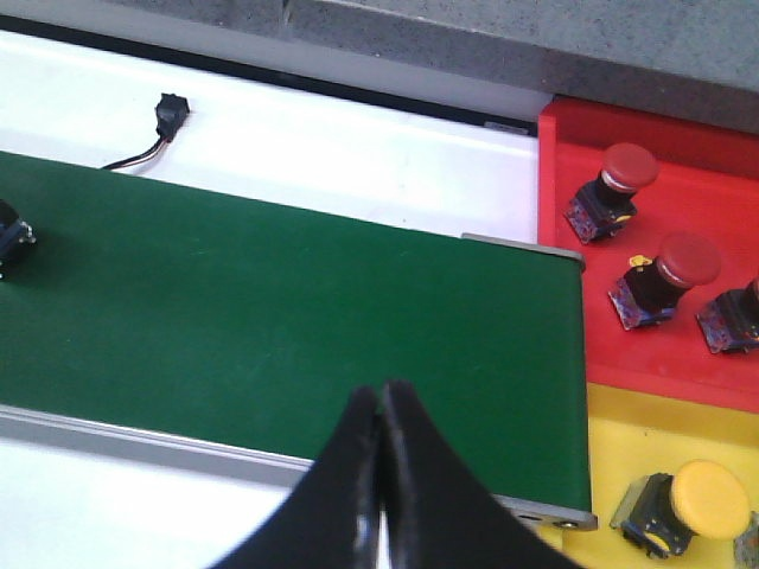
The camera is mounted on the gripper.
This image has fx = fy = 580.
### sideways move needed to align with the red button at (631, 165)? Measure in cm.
16.6 right

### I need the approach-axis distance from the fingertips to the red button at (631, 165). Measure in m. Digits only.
0.296

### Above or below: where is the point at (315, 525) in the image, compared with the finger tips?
below

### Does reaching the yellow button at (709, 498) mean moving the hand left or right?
right

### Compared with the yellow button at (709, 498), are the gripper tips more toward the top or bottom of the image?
top

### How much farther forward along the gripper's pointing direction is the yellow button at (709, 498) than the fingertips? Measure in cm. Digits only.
13.0

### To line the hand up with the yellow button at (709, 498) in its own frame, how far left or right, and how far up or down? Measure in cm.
15.7 right and 13.1 down

